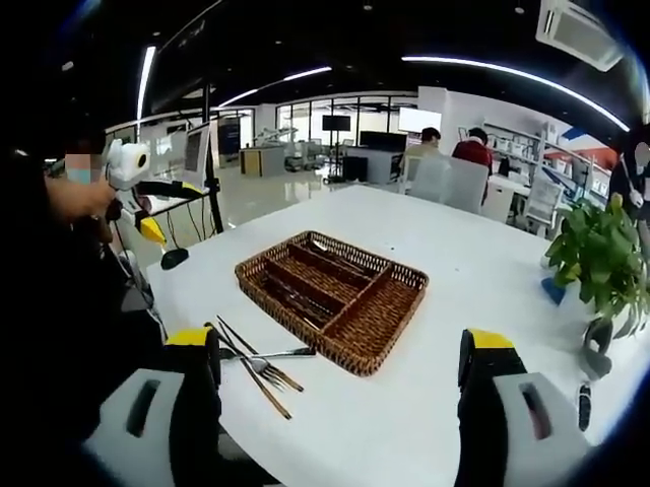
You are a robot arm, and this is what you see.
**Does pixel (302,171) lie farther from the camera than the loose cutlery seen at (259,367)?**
yes

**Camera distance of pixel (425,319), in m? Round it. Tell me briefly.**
The estimated depth of pixel (425,319) from the camera is 0.39 metres.

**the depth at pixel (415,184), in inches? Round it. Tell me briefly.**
From where the picture was taken, pixel (415,184) is about 48 inches away.

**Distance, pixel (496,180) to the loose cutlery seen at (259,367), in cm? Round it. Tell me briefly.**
As the crow flies, pixel (496,180) to the loose cutlery seen at (259,367) is 338 centimetres.

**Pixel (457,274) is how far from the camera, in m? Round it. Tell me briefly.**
Looking through the camera, pixel (457,274) is about 0.52 metres away.

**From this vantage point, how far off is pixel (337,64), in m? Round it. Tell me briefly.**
Along the camera's viewing axis, pixel (337,64) is 3.59 metres out.

